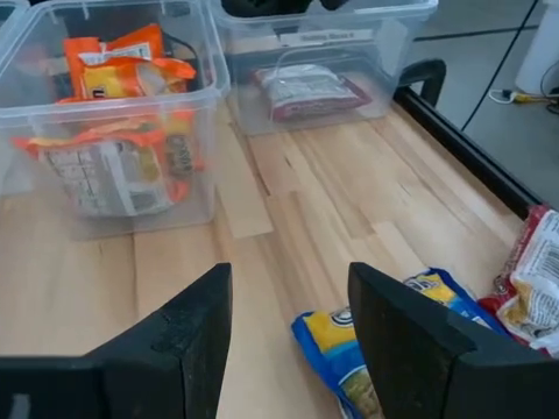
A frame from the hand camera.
[request] How do I reposition the tool tip sideways and up or down so it's aimed at the blue-and-yellow noodle packet @ (323, 329), in m?
[reply] Right 0.035 meters, then down 0.116 meters.
[request] Before grasping the bin @ (126, 196), does the gripper need to go left? Return a boolean.
[reply] True
[request] Project the fingertip-to-bin @ (126, 196) vector onto the approach axis: how long is it, in m?
[reply] 0.215 meters.
[request] What advance is still needed to bring the fingertips level with the blue-and-yellow noodle packet @ (323, 329), in m?
[reply] 0.124 meters.
